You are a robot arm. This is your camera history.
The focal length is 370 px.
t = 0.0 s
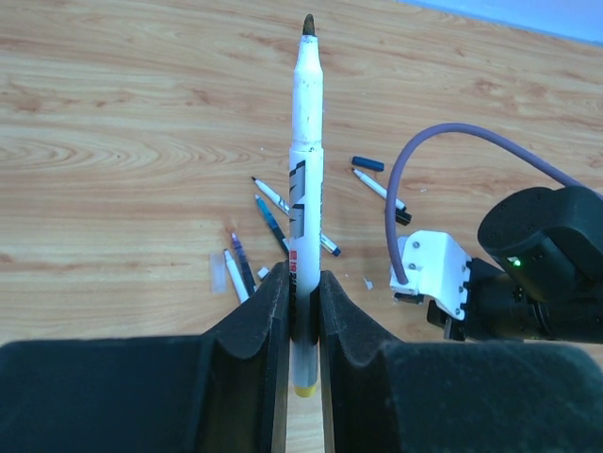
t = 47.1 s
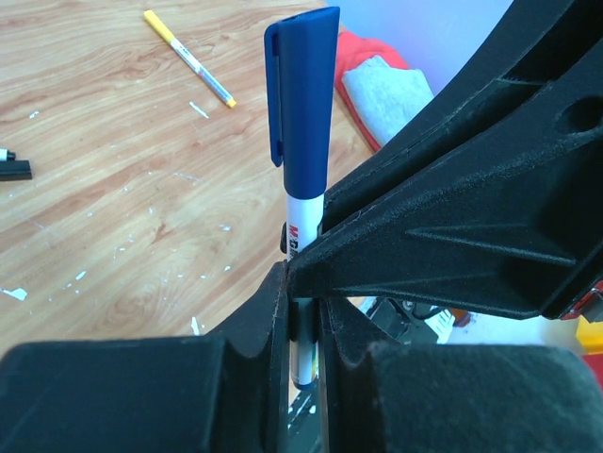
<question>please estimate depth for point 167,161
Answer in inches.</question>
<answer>14.7 in</answer>
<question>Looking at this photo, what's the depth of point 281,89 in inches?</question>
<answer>3.0 in</answer>
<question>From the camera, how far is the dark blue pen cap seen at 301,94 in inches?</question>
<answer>3.0 in</answer>
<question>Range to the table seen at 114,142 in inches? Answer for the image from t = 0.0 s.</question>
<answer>15.9 in</answer>
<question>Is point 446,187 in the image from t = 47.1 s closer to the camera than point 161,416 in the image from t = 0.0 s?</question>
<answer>no</answer>
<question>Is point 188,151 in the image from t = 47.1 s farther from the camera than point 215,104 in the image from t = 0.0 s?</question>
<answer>no</answer>
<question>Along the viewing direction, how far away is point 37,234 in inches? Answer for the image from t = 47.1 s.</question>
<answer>11.4 in</answer>
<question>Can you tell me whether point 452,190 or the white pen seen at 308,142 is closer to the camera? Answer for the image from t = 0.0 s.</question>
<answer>the white pen seen at 308,142</answer>
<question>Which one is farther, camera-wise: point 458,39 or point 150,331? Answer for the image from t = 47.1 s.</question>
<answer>point 458,39</answer>
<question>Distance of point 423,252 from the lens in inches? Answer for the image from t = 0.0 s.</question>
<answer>12.1 in</answer>
